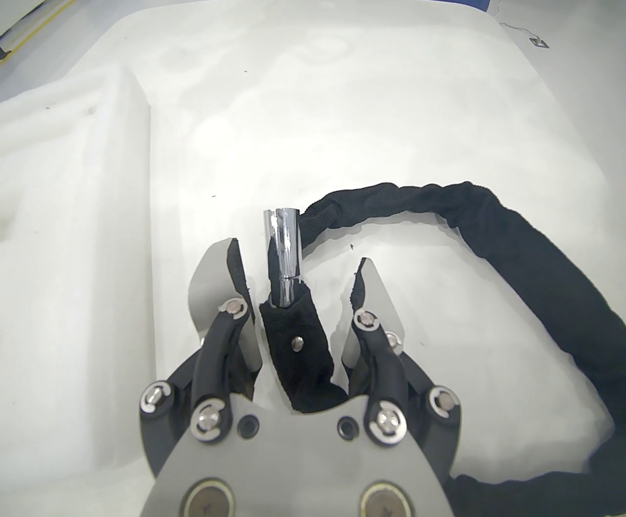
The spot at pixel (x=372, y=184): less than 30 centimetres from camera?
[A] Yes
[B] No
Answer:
A
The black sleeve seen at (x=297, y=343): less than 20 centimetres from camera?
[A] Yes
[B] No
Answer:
A
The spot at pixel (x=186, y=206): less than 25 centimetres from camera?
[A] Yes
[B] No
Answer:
A
